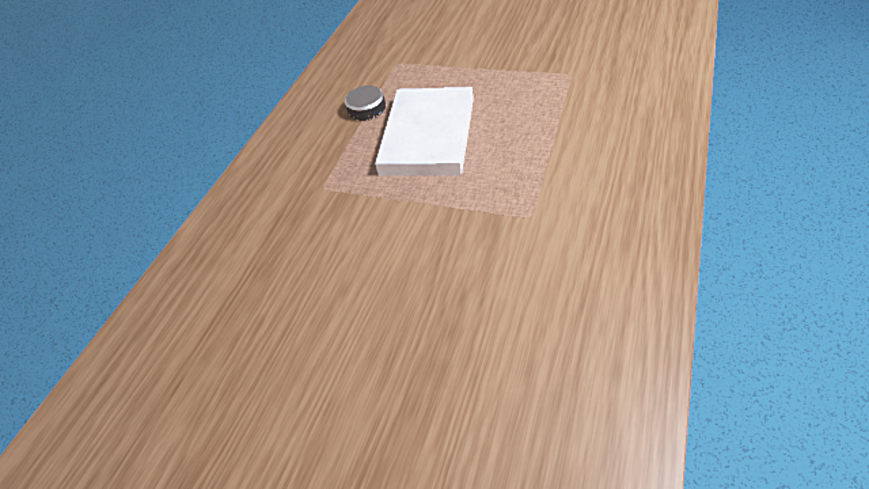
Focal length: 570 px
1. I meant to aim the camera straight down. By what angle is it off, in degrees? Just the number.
41
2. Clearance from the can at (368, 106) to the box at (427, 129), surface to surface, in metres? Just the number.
0.026
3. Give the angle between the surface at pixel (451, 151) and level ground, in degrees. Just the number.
0
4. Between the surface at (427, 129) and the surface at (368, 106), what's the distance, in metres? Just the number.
0.156
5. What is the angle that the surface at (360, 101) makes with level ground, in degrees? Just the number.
2
